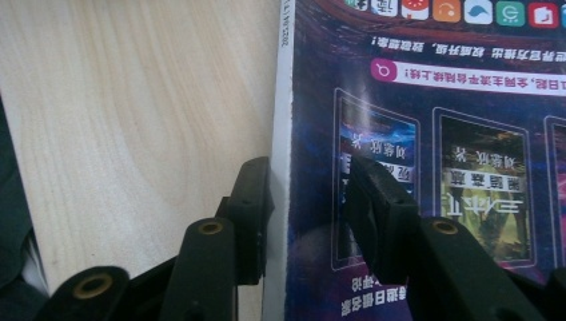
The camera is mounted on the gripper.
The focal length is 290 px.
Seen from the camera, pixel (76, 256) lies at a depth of 125 mm.
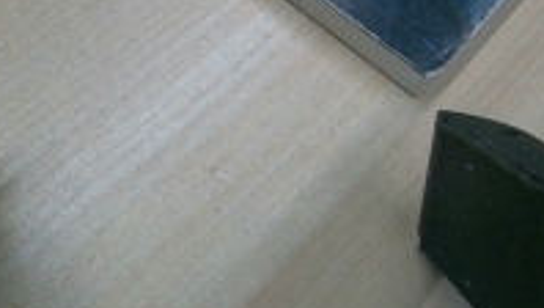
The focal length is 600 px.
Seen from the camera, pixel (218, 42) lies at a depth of 117 mm.
